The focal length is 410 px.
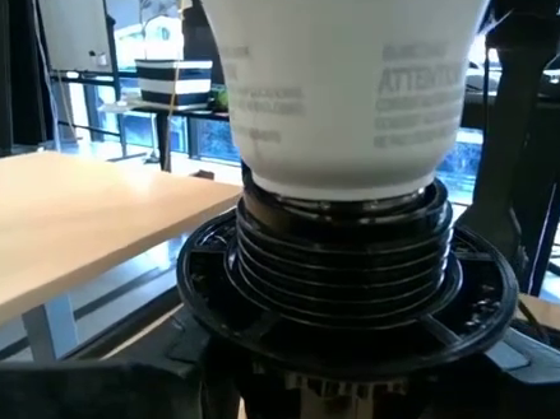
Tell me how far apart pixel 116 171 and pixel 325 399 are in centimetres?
103.3

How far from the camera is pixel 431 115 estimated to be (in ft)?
0.191

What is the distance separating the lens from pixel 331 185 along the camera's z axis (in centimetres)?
6.2

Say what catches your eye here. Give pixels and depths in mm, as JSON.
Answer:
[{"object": "black socket", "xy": [346, 364], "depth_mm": 61}]

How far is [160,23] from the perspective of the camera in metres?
3.870

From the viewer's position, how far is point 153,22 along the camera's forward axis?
385.8 centimetres

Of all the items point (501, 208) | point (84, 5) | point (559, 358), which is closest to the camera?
point (559, 358)

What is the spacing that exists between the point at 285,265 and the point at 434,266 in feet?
0.082

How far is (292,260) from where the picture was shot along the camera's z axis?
0.066 m

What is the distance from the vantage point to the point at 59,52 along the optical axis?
390.3cm

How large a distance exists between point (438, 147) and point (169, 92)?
2385 mm

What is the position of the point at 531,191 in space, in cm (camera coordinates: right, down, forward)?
(41.9, -3.0, 69.1)

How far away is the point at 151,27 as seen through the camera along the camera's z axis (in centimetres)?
385.8

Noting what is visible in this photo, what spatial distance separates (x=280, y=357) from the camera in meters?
0.061

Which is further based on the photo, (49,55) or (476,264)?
(49,55)

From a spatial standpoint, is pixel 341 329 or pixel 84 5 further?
pixel 84 5

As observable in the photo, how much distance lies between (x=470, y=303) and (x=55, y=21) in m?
4.661

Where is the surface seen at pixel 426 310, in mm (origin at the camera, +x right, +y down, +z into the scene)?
(24, 17, 68)
